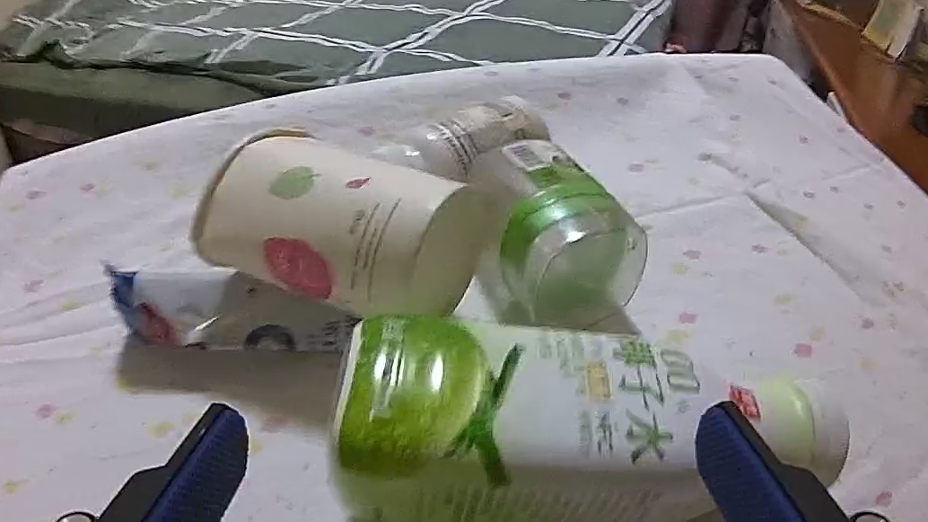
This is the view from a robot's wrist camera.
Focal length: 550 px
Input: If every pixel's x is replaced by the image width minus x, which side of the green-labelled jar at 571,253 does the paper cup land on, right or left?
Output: right
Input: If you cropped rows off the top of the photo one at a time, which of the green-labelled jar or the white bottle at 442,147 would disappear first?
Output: the white bottle
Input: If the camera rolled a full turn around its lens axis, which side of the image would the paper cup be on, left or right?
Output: left
